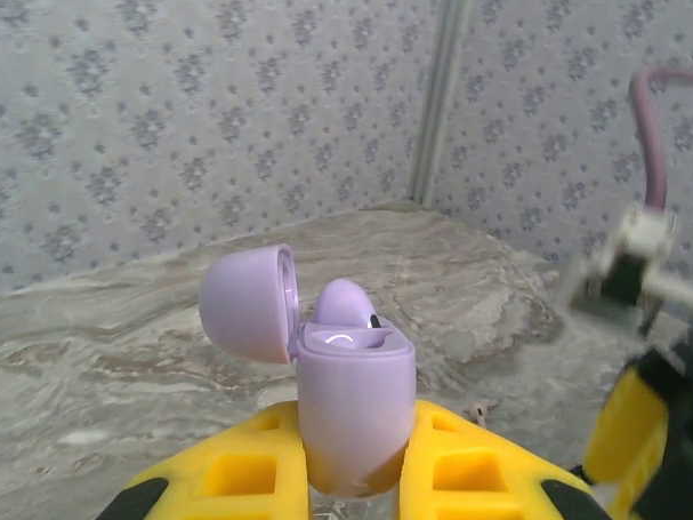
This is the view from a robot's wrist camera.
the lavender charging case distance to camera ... 7 cm
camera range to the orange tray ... Not in view
